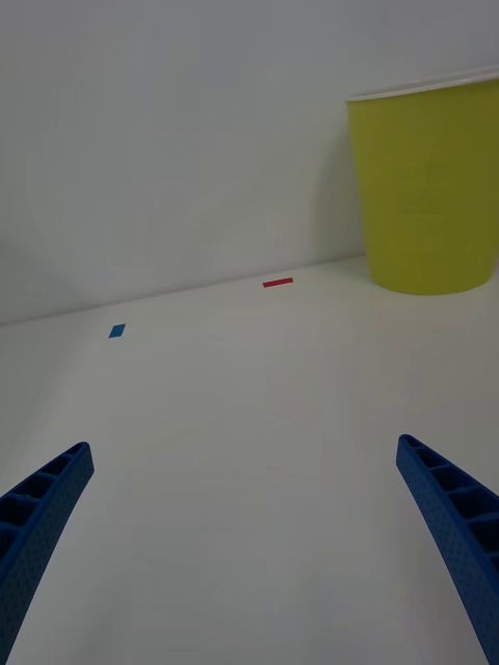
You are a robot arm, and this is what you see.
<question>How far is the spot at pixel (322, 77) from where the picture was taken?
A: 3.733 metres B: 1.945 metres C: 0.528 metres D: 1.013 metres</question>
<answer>C</answer>
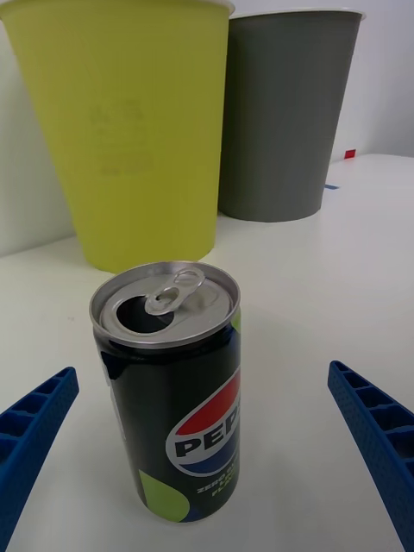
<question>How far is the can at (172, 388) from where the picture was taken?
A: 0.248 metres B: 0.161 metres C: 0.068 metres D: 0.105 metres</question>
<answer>D</answer>
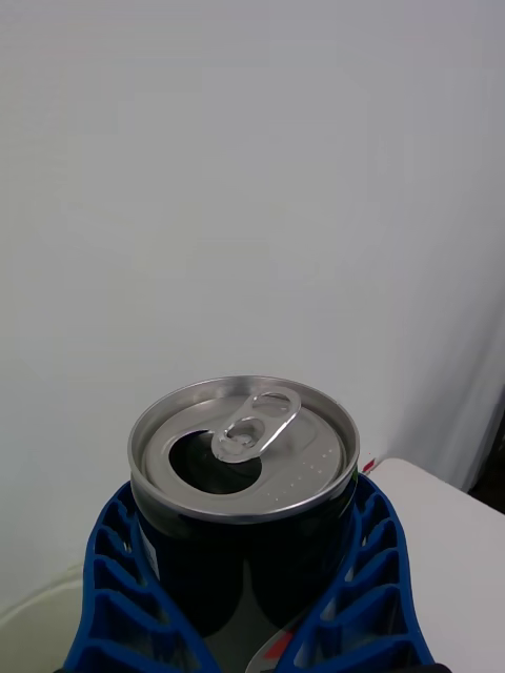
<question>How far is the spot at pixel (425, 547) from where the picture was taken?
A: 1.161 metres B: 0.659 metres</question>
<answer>B</answer>
